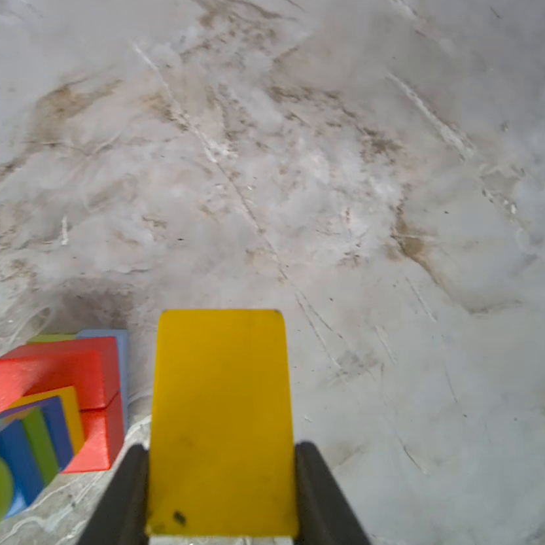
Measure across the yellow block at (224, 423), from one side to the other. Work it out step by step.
True span ≈ 2.8 cm
Edge pixels: (152, 423), (292, 423)
Span in the image = 292 - 152 = 140 px
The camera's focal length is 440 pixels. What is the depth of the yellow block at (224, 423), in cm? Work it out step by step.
Depth = focal length · true span / span in the image = 440 · 2.8 / 140 = 8.8 cm
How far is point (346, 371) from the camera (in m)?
0.270
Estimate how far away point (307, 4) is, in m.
0.273
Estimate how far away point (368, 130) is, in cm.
27.1
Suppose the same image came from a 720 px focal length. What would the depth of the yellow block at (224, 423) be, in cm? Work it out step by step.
Depth = focal length · true span / span in the image = 720 · 2.8 / 140 = 14.4 cm
